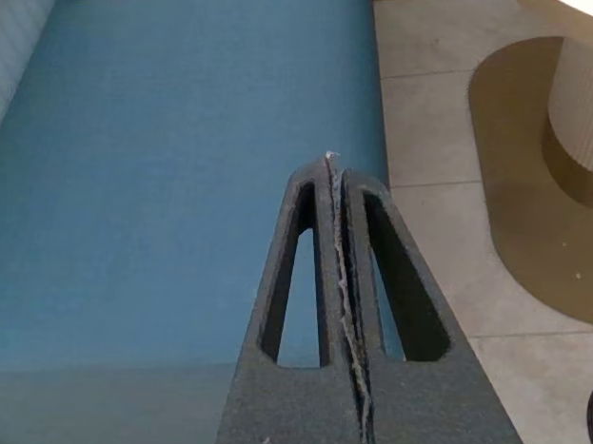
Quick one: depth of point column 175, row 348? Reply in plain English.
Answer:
Around 59.7 cm.
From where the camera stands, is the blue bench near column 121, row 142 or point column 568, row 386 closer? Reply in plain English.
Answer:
the blue bench near column 121, row 142
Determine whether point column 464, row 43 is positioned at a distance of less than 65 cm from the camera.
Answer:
No
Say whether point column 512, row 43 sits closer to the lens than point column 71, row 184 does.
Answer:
No
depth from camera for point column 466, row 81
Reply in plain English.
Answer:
The depth is 140.1 cm.
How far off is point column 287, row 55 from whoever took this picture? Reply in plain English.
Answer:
The camera is 83.2 cm from point column 287, row 55.
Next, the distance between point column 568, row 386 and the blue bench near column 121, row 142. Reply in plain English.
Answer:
76.8 cm
